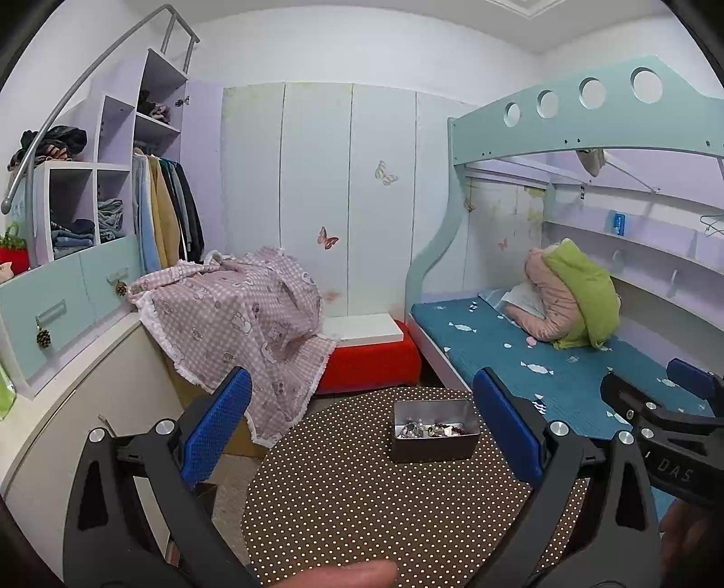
How far away from the viewer does the spot at pixel 400,474 sit?
about 14.9 inches
Can you tell how far the spot at pixel 365,441 is from the camera?
about 17.8 inches
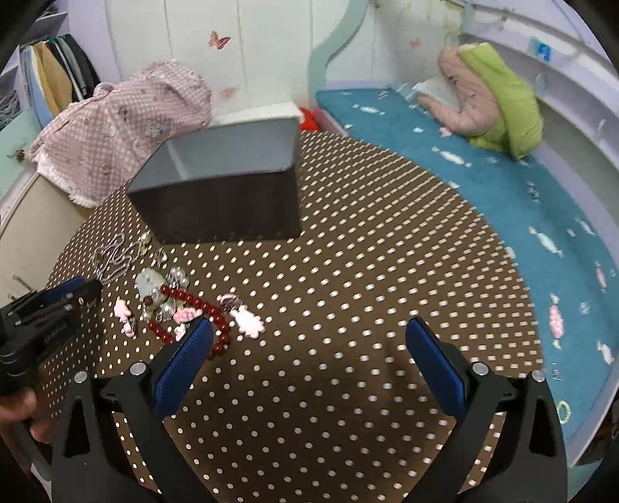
How far away from the viewer does the spot at pixel 173,388 sit?
about 2.6 inches
Can you tell how far the spot at pixel 259,116 is from the camera?
about 44.5 inches
